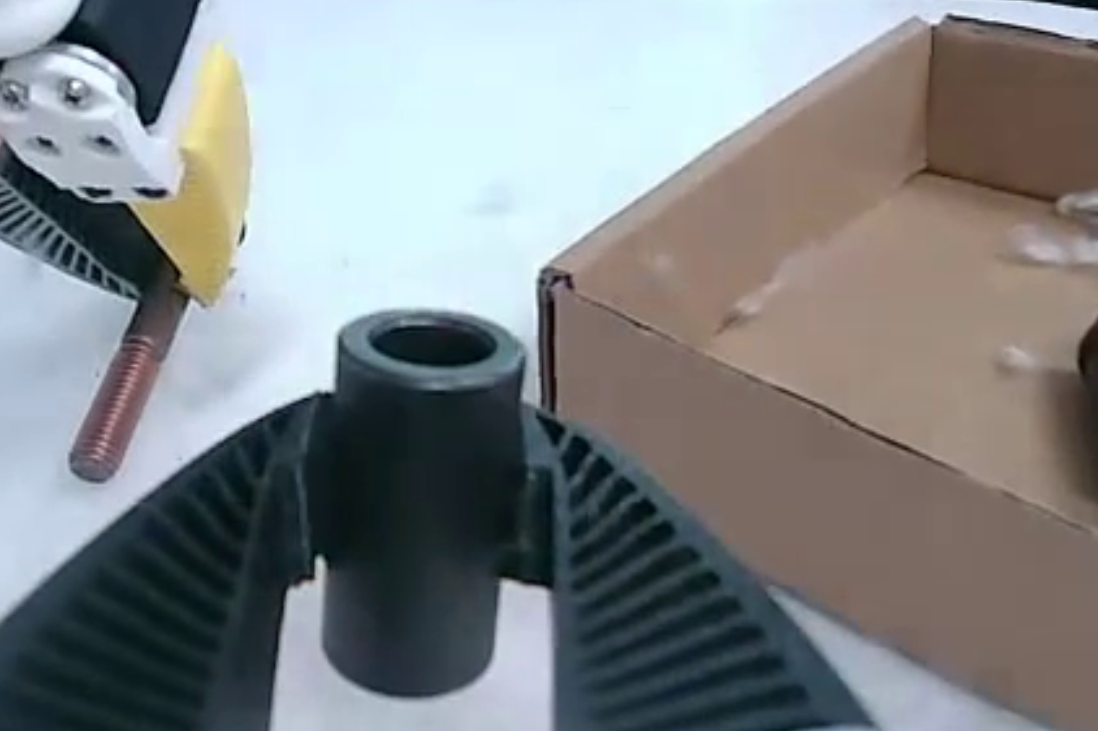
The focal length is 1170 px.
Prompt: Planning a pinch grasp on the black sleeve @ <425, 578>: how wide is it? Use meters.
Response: about 0.02 m

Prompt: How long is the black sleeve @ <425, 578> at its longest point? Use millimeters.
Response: about 41 mm

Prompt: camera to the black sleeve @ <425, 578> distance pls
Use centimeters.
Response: about 12 cm

